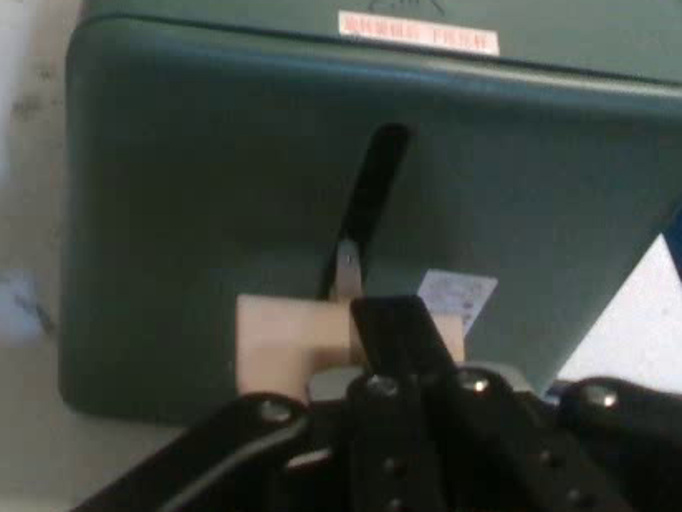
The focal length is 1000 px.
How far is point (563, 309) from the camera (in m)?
0.234
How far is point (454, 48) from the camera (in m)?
0.186
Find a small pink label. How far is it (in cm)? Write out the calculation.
Location: (353, 24)
Edges: (340, 22), (499, 44)
Span in pixels = √((499 - 340)² + (44 - 22)²) = 161 px
Physical span ≈ 3.0 cm
Depth = focal length × physical span / span in pixels = 1000 × 3.0 / 161 = 18.6 cm
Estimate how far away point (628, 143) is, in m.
0.193
